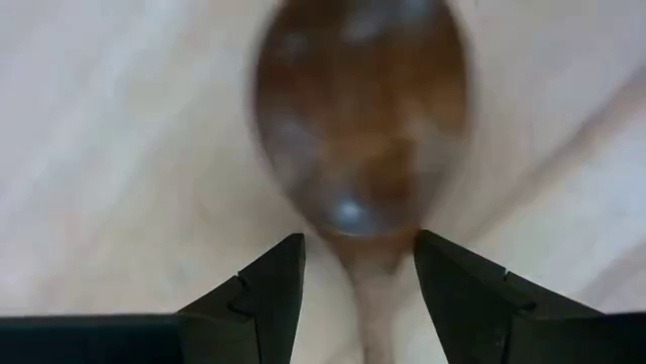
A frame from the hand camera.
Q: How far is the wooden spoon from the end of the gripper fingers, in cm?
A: 4 cm
